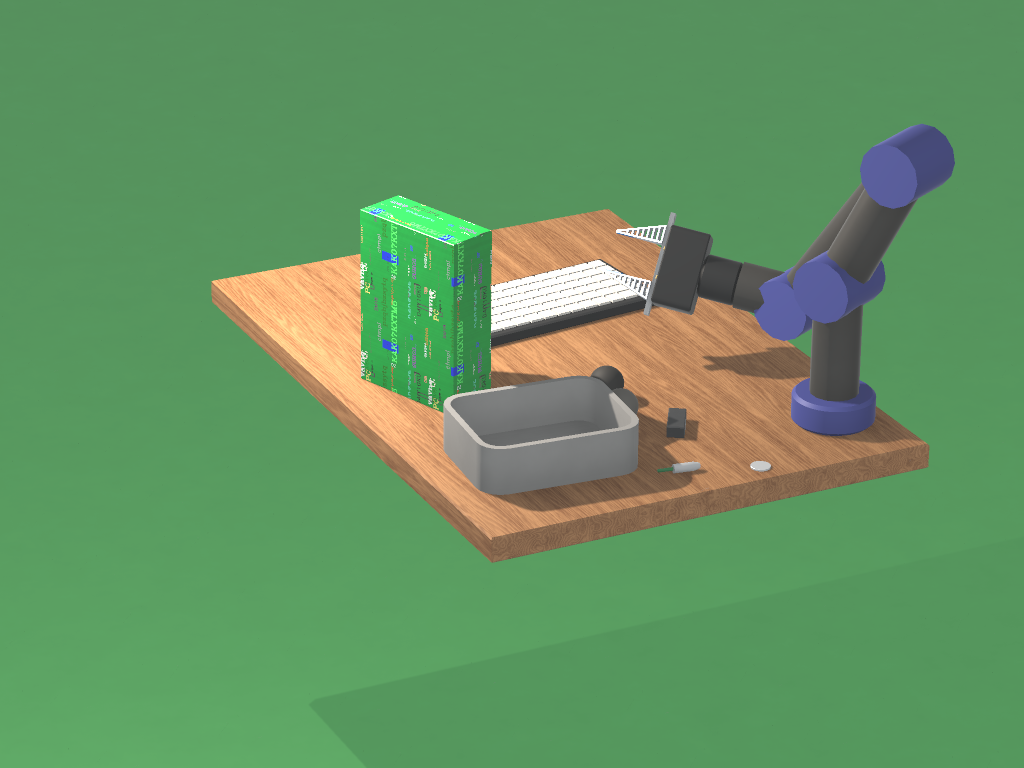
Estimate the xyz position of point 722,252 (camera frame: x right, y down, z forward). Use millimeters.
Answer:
(350, -218, 6782)

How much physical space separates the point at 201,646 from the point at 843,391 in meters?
1.307

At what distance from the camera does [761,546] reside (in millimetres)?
5803

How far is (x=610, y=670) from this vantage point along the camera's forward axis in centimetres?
546.5

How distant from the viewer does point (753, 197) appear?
7004 millimetres

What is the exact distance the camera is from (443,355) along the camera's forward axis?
454.9 cm

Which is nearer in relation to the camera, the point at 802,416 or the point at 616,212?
the point at 802,416

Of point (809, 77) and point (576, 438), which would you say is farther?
point (809, 77)

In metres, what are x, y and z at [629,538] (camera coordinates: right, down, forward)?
(0.168, 0.220, 5.822)

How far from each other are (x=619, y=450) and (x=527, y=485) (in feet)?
0.360

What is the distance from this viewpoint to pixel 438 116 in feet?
24.090

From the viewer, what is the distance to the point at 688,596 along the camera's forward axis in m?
5.661

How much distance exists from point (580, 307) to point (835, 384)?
1.337 ft

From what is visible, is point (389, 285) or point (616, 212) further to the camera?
point (616, 212)

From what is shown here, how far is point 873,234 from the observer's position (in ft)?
14.517

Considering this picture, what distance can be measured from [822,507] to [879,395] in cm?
40.6

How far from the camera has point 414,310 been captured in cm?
456.1

